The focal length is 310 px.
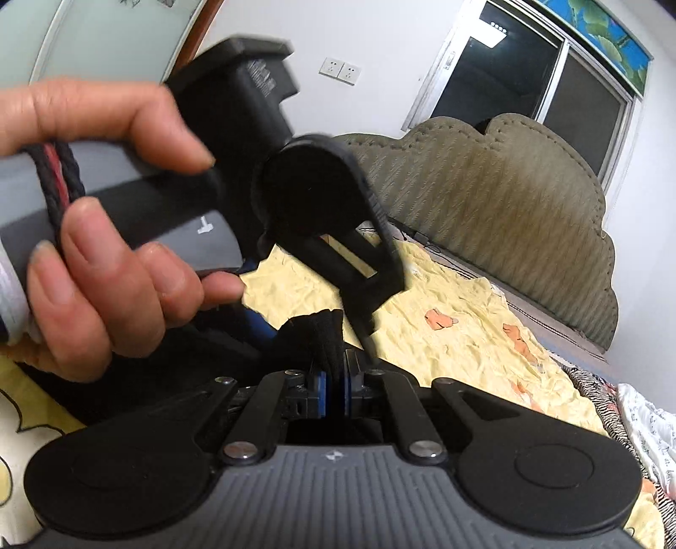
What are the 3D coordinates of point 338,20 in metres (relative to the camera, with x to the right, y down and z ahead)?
(0.013, -1.204, 1.061)

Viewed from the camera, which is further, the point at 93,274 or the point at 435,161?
the point at 435,161

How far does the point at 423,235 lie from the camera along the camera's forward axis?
1.32 metres

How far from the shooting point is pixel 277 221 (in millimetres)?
150

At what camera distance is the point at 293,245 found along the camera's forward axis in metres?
0.16

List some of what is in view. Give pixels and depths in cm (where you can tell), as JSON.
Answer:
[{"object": "dark window", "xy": [528, 80]}, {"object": "yellow sheet", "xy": [444, 296]}, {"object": "olive padded headboard", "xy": [486, 203], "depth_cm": 123.2}]

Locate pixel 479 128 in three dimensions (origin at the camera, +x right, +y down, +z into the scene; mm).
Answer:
(655, -717, 1202)

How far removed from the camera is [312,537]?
0.04 metres

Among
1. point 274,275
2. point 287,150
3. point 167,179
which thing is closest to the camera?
point 167,179

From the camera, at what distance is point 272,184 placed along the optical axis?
5.36 inches

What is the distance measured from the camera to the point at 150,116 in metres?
0.08

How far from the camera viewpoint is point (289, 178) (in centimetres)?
13.3

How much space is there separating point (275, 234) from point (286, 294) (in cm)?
18.2

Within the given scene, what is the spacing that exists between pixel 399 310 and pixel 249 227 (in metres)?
0.32

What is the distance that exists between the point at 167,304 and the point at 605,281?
1943mm

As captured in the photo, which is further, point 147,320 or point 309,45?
point 309,45

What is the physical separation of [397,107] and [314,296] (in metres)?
1.18

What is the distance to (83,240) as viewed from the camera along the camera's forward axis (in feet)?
0.21
